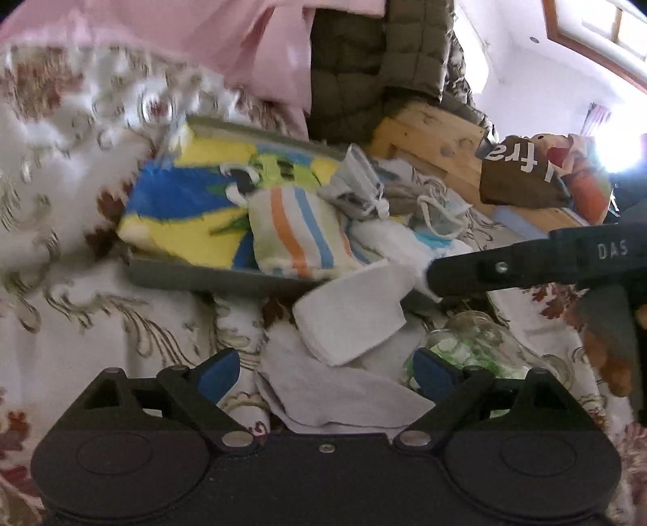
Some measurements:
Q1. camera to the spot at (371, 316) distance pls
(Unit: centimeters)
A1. The depth is 23.2 cm.

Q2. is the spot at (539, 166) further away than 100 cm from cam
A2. no

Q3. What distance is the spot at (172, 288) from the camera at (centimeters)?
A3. Roughly 20.7 cm from the viewpoint.

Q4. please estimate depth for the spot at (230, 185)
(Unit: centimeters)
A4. I'd estimate 31.8 cm.

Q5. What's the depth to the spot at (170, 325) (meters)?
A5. Around 0.187 m.

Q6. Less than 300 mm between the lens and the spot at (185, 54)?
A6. no

